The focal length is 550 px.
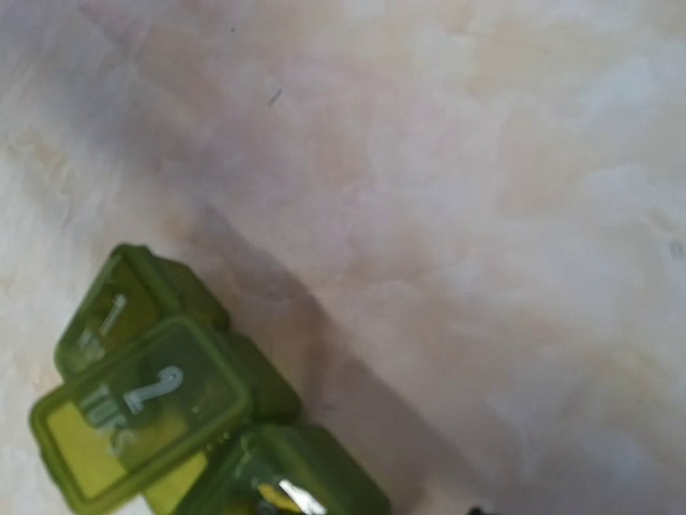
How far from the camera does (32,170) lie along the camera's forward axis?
0.208 m

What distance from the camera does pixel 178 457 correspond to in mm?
95

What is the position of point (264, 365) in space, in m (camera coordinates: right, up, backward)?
(-0.016, -0.024, -0.121)

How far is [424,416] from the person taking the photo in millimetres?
109

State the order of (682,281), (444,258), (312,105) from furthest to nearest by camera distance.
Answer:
(312,105) → (444,258) → (682,281)

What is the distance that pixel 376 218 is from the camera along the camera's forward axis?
0.125 m

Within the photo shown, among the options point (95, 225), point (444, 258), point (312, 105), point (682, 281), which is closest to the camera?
point (682, 281)

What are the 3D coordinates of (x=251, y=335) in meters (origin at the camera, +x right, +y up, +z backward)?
(-0.021, -0.019, -0.134)

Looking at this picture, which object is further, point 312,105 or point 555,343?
point 312,105

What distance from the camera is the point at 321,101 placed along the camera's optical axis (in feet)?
0.465

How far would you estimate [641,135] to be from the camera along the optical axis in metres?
0.101

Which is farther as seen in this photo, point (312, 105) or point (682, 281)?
point (312, 105)

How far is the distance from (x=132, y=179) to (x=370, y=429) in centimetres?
11.3

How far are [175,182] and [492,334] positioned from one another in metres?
0.104

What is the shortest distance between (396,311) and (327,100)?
0.060 meters

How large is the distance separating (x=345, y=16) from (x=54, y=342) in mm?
141

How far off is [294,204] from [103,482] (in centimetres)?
7.8

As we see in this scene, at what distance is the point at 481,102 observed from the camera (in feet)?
0.391

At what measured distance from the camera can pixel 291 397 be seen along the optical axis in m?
0.118

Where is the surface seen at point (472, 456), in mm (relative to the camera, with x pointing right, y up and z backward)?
(26, -39, -102)

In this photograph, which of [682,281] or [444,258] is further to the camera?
[444,258]

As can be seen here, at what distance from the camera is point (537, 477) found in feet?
0.313

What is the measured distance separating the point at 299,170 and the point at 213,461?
75 mm
